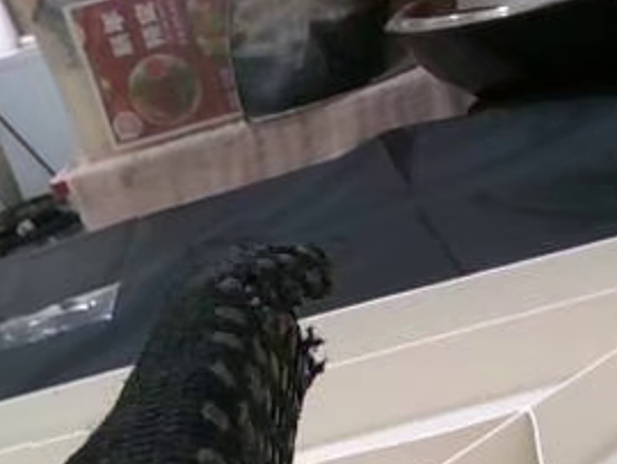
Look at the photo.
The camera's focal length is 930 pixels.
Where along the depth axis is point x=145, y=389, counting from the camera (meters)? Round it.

0.08 meters or so.

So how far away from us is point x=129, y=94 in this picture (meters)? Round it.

Point x=129, y=94 sits about 1.08 meters away.

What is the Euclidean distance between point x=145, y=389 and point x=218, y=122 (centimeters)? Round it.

Straight line: 102 centimeters.

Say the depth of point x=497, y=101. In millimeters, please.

Approximately 814 millimeters.

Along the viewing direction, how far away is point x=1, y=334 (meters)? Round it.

Somewhere near 0.64 meters.

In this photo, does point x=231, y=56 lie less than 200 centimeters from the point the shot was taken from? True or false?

True.

